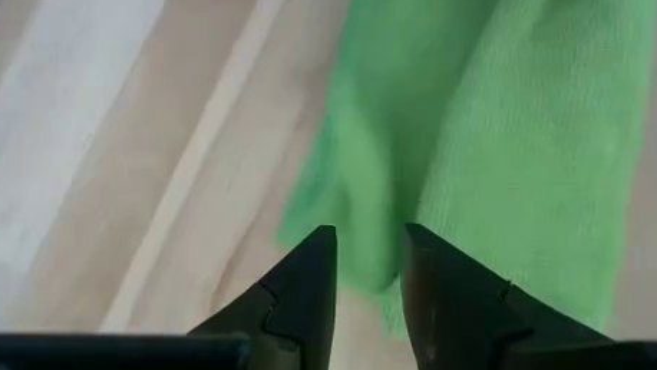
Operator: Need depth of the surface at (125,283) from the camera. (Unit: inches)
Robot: 8.5in
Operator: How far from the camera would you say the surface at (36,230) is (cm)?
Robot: 22.5cm
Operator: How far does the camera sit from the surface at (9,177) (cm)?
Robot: 23.2cm
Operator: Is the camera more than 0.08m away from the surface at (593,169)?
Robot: Yes
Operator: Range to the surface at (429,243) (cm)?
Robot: 9.3cm
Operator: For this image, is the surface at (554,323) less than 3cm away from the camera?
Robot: No
